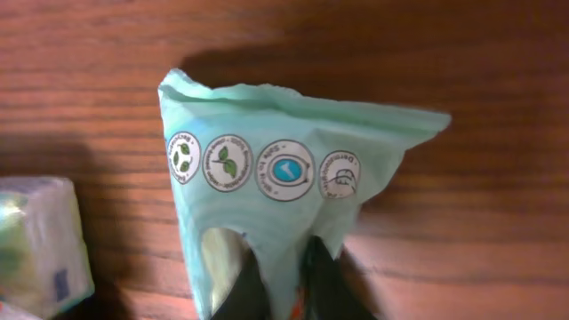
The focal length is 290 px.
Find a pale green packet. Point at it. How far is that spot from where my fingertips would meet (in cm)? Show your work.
Where the fingertips would meet: at (281, 264), depth ≈ 9.5 cm
Pale green packet: at (283, 156), depth ≈ 8.2 cm
Forward = object depth − fingertip depth = 8.2 − 9.5 = -1.3 cm
Right of the fingertips ≈ 0.1 cm
Down from the fingertips ≈ -3.5 cm
Straight-line distance = √(forward² + right² + down²) = √((-1.3)² + 0.1² + (-3.5)²) = 3.7 cm
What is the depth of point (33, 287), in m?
0.10
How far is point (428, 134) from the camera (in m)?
0.09
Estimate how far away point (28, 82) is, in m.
0.11
